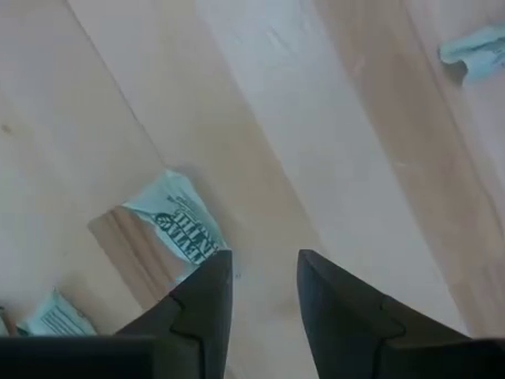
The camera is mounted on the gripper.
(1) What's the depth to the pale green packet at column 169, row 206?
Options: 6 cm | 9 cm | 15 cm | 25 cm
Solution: 15 cm
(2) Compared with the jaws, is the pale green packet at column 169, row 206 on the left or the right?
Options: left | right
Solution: left
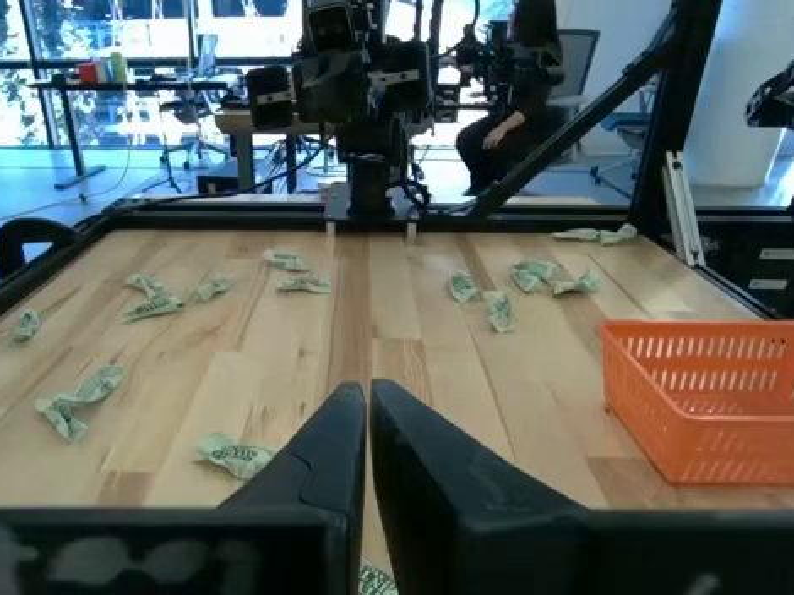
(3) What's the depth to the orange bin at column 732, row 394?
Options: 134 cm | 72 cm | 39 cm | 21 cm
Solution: 39 cm
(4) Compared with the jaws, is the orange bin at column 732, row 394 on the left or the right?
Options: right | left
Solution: right
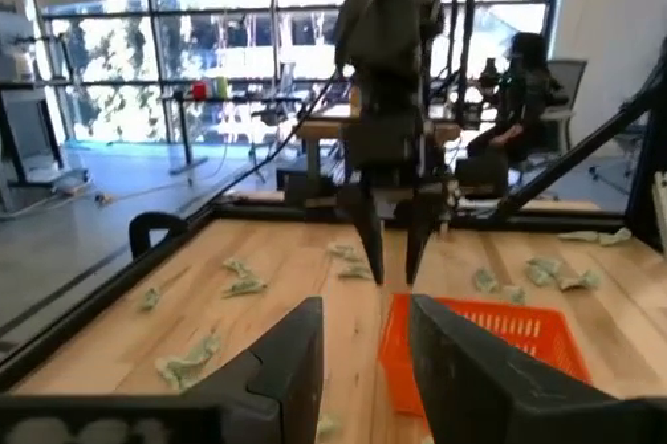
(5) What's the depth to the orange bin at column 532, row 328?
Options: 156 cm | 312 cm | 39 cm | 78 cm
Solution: 39 cm
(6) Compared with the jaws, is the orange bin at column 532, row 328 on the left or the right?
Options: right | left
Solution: right
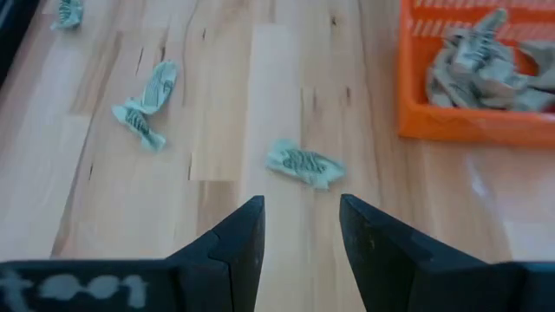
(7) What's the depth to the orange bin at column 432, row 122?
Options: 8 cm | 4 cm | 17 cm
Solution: 17 cm
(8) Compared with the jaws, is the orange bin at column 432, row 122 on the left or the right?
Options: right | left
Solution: right
